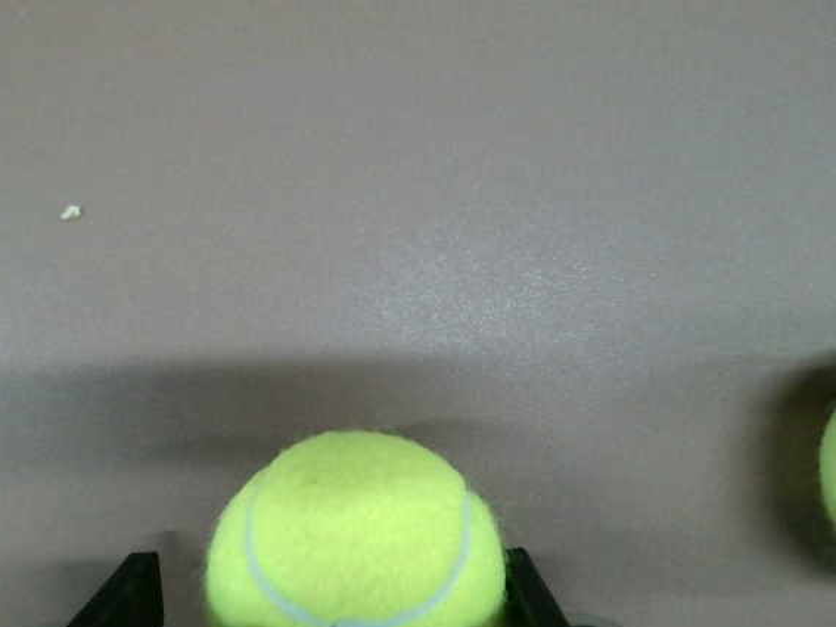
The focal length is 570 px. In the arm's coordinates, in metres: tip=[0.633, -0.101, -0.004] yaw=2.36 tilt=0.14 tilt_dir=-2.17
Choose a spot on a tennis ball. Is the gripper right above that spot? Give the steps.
Tennis ball: at (356, 574)
Going straight down, the gripper lands at: (329, 564)
Offset right in the picture ≈ 0.010 m
Offset up in the picture ≈ 0.017 m
Picture right, in the arm's axes = (cos(yaw), sin(yaw)) = (cos(2.36), sin(2.36)) = (-0.710, 0.704)
Picture up, in the arm's axes = (-sin(yaw), cos(yaw)) = (-0.704, -0.710)
Move = offset right × picture right + offset up × picture up = 0.010 × (-0.710, 0.704) + 0.017 × (-0.704, -0.710) = (-0.019, -0.005) m
Target = tip + move = (0.633, -0.101) + (-0.019, -0.005) = (0.614, -0.106) m
Length of the move = √((-0.019)² + (-0.005)²) = 0.01965 m
Lined up (within 0.02 m)? 0.01965 < 0.02, so yes
